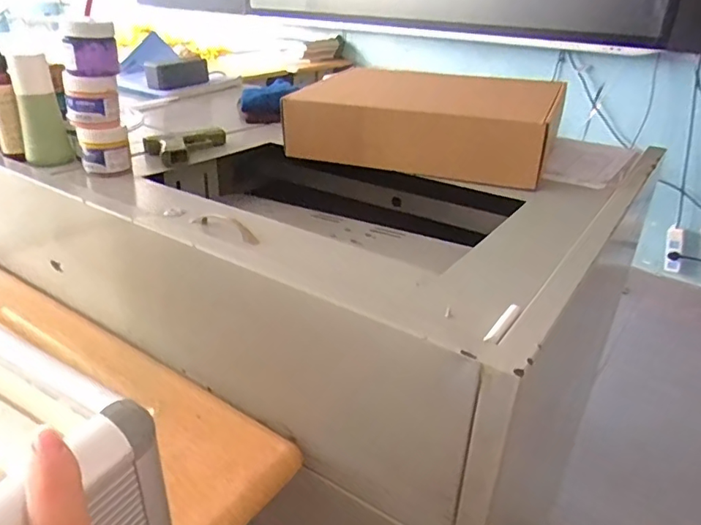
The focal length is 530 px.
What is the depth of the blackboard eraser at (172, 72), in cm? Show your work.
Edge pixels: (145, 78), (208, 70)
Physical size: about 12.8 cm
Apparent size = sqrt((208 - 145)^2 + (78 - 70)^2) = 64 px
Depth = focal length * physical size / apparent size = 530 * 12.8 / 64 = 106.0 cm
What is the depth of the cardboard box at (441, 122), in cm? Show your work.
Edge pixels: (280, 111), (557, 132)
Physical size: about 40.5 cm
Apparent size = sqrt((557 - 280)^2 + (132 - 111)^2) = 278 px
Depth = focal length * physical size / apparent size = 530 * 40.5 / 278 = 77.2 cm
